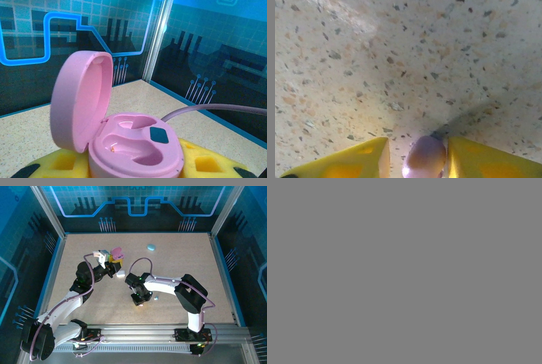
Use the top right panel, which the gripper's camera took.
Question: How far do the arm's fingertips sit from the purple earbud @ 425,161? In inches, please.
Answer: 0.2

